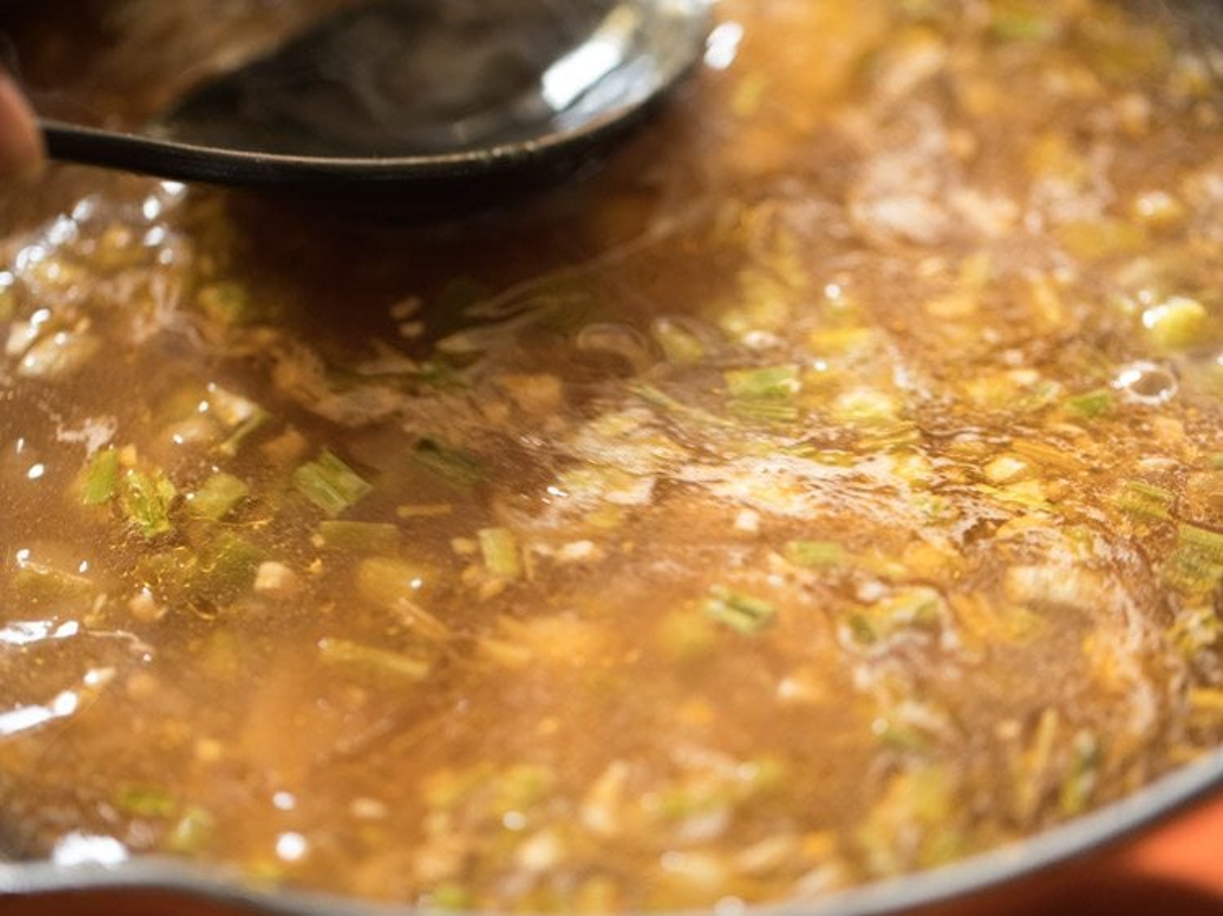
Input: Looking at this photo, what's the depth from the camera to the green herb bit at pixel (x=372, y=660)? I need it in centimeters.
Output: 30.3cm
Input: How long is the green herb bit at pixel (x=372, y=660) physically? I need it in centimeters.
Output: 1.7cm
